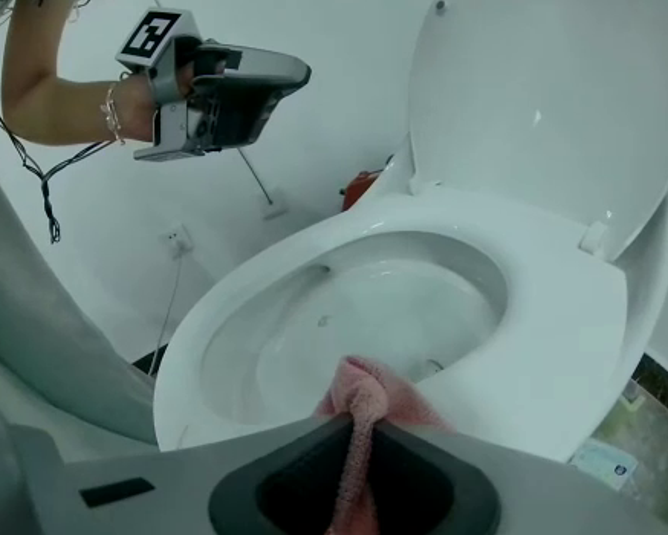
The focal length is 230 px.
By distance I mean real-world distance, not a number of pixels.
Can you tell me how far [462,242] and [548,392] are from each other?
0.630 ft

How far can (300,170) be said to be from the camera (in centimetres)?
81.2

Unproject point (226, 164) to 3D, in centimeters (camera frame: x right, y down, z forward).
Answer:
(-34.7, -33.9, 71.3)

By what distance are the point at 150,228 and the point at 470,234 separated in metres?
0.872

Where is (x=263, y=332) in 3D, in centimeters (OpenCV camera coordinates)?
(-10.1, 9.0, 31.5)

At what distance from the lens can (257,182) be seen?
0.769m

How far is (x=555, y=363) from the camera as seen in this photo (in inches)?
3.85

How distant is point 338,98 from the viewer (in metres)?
0.770

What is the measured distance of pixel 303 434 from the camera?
73 mm

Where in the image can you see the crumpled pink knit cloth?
(364, 395)

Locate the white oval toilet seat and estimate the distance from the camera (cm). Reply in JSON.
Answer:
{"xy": [558, 323], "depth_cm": 11.6}

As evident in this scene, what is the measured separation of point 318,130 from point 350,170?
0.189 m

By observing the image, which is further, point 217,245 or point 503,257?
point 217,245

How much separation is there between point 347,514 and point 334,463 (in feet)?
0.103

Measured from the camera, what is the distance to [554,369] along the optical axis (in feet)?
0.313

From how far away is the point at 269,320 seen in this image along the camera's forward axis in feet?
1.071

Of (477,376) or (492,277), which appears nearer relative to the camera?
(477,376)

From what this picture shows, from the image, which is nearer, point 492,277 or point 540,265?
point 540,265

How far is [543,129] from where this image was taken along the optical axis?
0.637 feet
